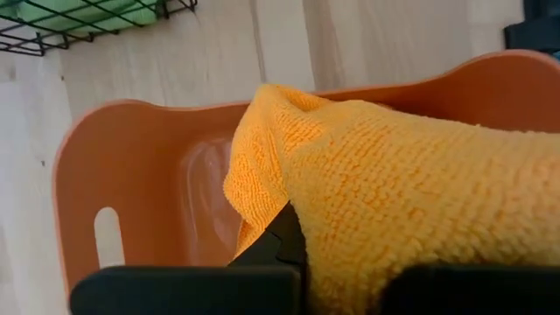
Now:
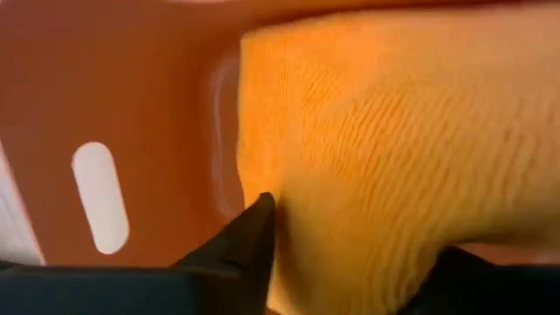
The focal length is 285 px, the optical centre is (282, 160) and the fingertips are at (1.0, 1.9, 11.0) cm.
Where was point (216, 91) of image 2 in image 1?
[187, 170]
